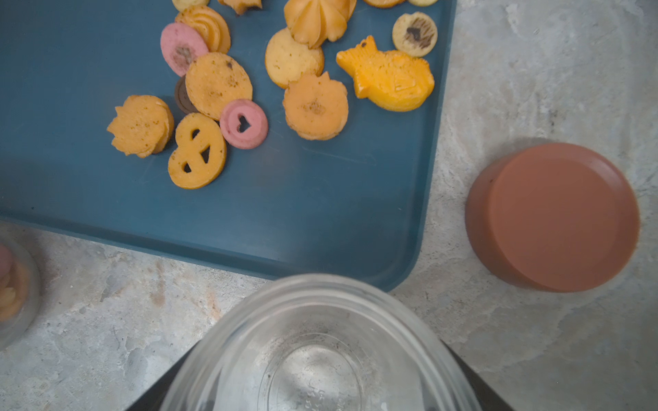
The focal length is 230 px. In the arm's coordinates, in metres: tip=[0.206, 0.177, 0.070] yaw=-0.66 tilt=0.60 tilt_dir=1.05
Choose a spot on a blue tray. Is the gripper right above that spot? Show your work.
Blue tray: pixel (305, 206)
Spot straight below the gripper: (328, 311)
Offset right in the picture ≈ -0.016 m
Offset up in the picture ≈ 0.066 m
Picture right, in the arm's axes = (cos(yaw), sin(yaw)) = (cos(-0.66), sin(-0.66)) = (0.790, -0.613)
Picture up, in the arm's axes = (-sin(yaw), cos(yaw)) = (0.613, 0.790)
Move = offset right * picture right + offset up * picture up = -0.016 * (0.790, -0.613) + 0.066 * (0.613, 0.790) = (0.028, 0.062) m
New position = tip + move = (0.206, 0.177) + (0.028, 0.062) = (0.234, 0.239) m
Length of the move = sqrt(0.028^2 + 0.062^2) = 0.068 m
Lined up (within 0.02 m)? 0.068 >= 0.02, so no
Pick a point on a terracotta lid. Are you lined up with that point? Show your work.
Terracotta lid: pixel (553, 214)
Spot straight below the gripper: (328, 311)
Offset right in the picture ≈ 0.136 m
Offset up in the picture ≈ 0.058 m
Picture right, in the arm's axes = (cos(yaw), sin(yaw)) = (cos(-0.66), sin(-0.66)) = (0.790, -0.613)
Picture up, in the arm's axes = (-sin(yaw), cos(yaw)) = (0.613, 0.790)
Move = offset right * picture right + offset up * picture up = 0.136 * (0.790, -0.613) + 0.058 * (0.613, 0.790) = (0.143, -0.038) m
New position = tip + move = (0.206, 0.177) + (0.143, -0.038) = (0.349, 0.139) m
Length of the move = sqrt(0.143^2 + (-0.038)^2) = 0.148 m
Lined up (within 0.02 m)? 0.148 >= 0.02, so no
